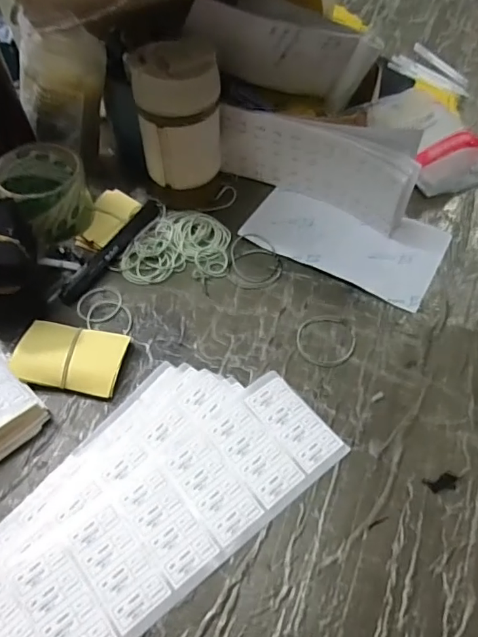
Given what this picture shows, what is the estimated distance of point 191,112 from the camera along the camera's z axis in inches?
18.78

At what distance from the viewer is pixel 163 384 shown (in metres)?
0.45

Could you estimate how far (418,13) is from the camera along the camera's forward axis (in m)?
0.79

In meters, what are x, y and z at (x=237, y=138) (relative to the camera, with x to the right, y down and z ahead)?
(-0.002, -0.196, 0.558)

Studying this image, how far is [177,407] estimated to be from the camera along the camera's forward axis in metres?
0.43

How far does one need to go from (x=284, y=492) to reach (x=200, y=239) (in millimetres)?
272

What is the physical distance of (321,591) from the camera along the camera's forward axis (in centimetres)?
35.6

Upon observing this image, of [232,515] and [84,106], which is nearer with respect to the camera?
[232,515]

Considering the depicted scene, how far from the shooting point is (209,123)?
50.6cm

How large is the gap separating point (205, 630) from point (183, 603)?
0.02m

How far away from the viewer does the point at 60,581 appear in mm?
355

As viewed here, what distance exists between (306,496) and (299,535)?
0.03 metres

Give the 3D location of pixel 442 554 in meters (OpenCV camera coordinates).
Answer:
(0.148, 0.171, 0.371)

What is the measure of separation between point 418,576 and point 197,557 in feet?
0.52

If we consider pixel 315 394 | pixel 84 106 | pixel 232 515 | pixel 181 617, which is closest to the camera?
pixel 181 617

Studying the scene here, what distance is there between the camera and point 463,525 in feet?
1.25

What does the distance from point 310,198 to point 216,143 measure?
0.415 ft

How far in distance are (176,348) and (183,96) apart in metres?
0.23

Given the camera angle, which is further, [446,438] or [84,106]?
[84,106]

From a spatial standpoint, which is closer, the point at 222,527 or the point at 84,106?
the point at 222,527

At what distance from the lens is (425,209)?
0.57 meters

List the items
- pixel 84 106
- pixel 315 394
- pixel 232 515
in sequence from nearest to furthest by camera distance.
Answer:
pixel 232 515
pixel 315 394
pixel 84 106

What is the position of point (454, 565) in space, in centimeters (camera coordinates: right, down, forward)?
(15.5, 17.7, 36.7)
